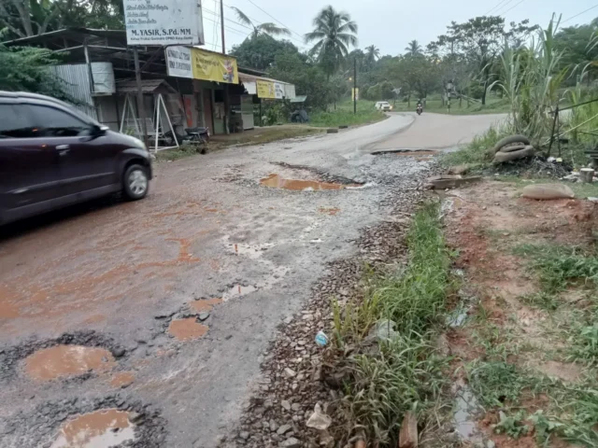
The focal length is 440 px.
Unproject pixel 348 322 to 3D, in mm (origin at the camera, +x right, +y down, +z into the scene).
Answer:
(355, 700, 3098)

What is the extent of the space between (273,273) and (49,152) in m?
3.46

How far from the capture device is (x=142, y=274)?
434cm

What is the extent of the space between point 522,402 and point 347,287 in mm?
1828

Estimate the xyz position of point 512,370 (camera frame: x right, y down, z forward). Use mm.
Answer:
(1295, 887, 2645)

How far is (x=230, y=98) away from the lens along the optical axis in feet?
74.4

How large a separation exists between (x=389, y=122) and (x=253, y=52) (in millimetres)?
19211

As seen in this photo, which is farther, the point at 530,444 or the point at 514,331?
the point at 514,331

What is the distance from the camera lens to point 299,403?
257cm

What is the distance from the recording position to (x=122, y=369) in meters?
2.89

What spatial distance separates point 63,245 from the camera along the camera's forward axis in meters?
5.15

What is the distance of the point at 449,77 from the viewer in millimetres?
54250

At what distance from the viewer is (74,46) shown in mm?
14344

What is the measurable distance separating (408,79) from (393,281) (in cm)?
5711

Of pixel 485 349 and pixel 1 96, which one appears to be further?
pixel 1 96

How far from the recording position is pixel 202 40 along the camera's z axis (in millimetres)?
12680

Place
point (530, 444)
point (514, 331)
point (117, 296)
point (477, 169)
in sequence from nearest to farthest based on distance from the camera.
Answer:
point (530, 444)
point (514, 331)
point (117, 296)
point (477, 169)

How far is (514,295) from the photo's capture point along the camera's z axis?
11.8ft

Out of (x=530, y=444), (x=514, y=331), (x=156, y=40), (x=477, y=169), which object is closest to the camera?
(x=530, y=444)

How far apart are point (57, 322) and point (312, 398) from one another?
219 centimetres

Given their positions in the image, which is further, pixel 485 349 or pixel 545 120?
pixel 545 120

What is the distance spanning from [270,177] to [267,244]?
4.52m

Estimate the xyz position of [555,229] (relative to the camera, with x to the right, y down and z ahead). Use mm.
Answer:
(2861, 57, 4863)
